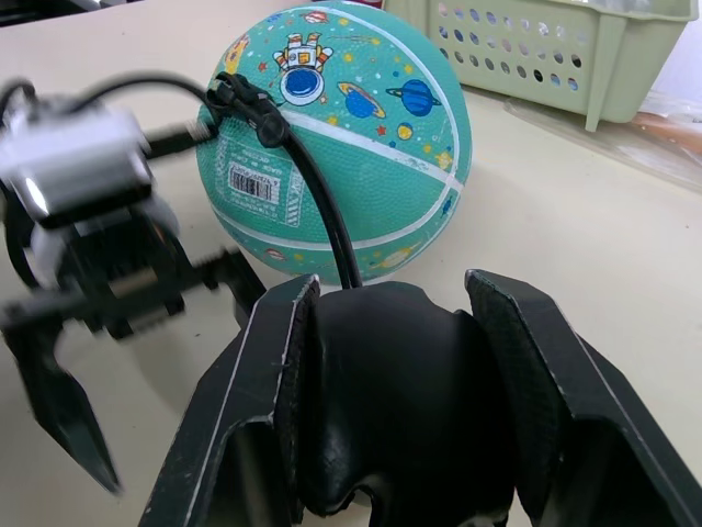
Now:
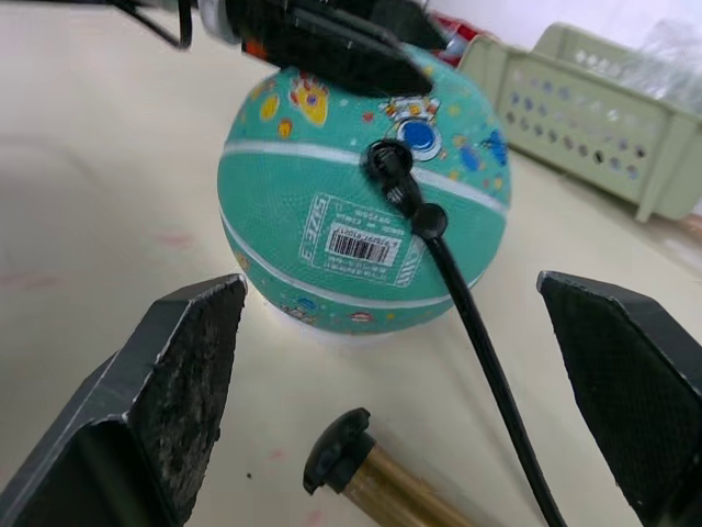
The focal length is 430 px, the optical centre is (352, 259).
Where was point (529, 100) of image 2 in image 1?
[458, 31]
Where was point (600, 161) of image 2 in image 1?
[539, 79]
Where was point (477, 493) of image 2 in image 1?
hidden
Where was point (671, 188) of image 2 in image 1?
[613, 91]
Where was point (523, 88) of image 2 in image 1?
[450, 20]
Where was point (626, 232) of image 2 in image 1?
[577, 145]
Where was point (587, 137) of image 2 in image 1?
[522, 58]
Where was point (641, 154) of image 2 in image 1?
[577, 63]
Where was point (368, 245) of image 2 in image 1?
moved
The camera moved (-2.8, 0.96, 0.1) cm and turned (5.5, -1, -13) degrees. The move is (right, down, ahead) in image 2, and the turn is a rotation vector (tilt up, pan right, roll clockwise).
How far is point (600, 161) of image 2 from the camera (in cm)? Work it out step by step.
In image 1: (539, 79)
Lens distortion: small
Without the rotation = (539, 79) rotated by (-5.5, 1, 13) degrees = (573, 170)
Parallax in x = 573 − 600 = -27 px
Pixels from centre = 573 − 352 = 221 px
Depth = (focal length × move right − pixels from centre × move ahead) ÷ parallax = (430 × (-2.8) − 221 × 0.1) ÷ (-27) = (-1204 − 22.1) ÷ (-27) = -1226.1 ÷ (-27) = 45.4 cm
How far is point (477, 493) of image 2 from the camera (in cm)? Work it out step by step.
In image 1: hidden, so can't triangulate
Depth by eye ≈ 20.7 cm
